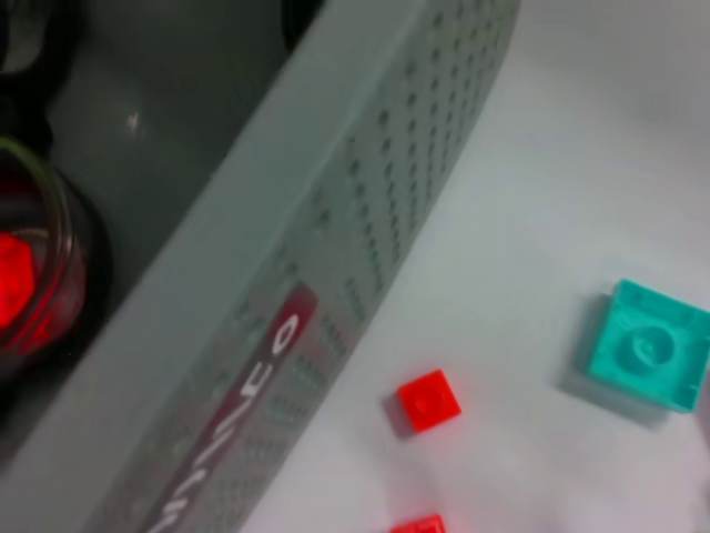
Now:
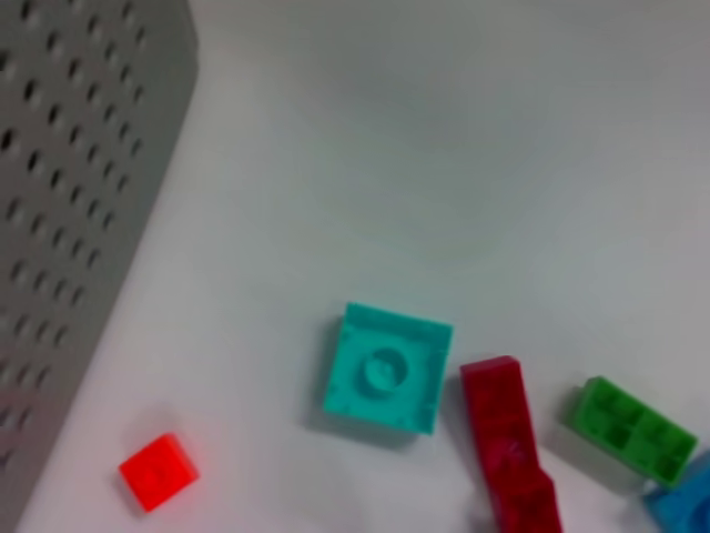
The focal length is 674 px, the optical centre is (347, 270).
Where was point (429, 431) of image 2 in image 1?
[690, 409]
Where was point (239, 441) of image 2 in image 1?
[498, 389]
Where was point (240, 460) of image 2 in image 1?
[497, 406]
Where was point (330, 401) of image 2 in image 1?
[595, 366]
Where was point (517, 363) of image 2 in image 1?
out of view
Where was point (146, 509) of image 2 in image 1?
[415, 430]
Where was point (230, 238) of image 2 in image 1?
[508, 210]
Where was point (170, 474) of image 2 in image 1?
[438, 404]
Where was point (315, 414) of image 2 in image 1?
[571, 378]
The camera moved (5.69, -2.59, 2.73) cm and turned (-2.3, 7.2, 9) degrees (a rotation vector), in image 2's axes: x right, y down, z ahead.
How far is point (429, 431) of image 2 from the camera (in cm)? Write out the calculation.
Match in image 1: (690, 409)
Lens distortion: small
Without the rotation = (690, 409) rotated by (2.3, -7.2, -9) degrees = (602, 329)
Parallax in x = 602 - 429 = 173 px
Pixels from centre = 602 - 347 = 255 px
Depth = (focal length × move right - pixels from centre × move ahead) / parallax = (674 × 5.69 - 255 × 2.73) / 173 = (3835.06 - 696.15) / 173 = 3138.91 / 173 = 18.1 cm
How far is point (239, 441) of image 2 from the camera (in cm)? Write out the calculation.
Match in image 1: (498, 389)
Lens distortion: small
Without the rotation = (498, 389) rotated by (2.3, -7.2, -9) degrees = (425, 341)
Parallax in x = 425 - 239 = 186 px
Pixels from centre = 425 - 347 = 78 px
Depth = (focal length × move right - pixels from centre × move ahead) / parallax = (674 × 5.69 - 78 × 2.73) / 186 = (3835.06 - 212.94) / 186 = 3622.12 / 186 = 19.5 cm
